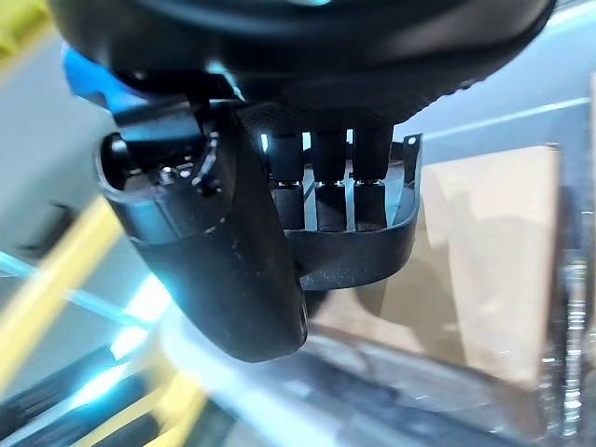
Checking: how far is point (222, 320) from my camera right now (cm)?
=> Approximately 7.5 centimetres.
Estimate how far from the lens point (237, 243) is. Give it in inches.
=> It's 2.4 inches away.
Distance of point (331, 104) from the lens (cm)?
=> Point (331, 104) sits about 6.1 centimetres away.
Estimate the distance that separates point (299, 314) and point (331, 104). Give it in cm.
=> My estimate is 6.0 centimetres.
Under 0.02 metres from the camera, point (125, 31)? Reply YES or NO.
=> NO
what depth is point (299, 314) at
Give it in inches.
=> It's roughly 3.4 inches from the lens.
